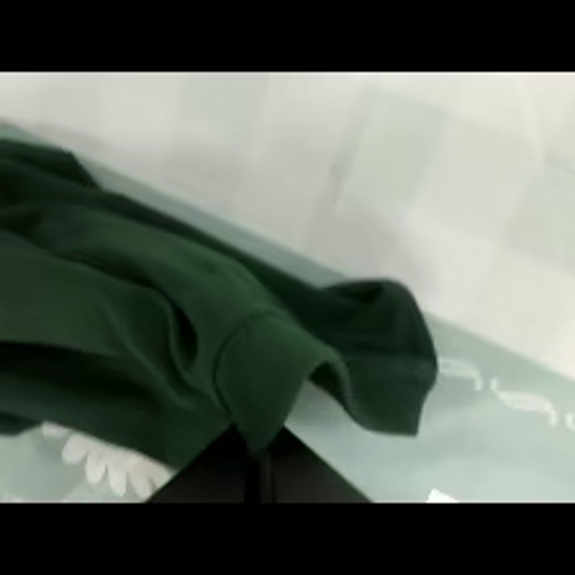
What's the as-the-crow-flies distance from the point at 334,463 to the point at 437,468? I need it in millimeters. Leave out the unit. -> 53
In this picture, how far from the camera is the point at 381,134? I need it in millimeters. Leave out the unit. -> 254
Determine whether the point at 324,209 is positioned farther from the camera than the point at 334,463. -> no
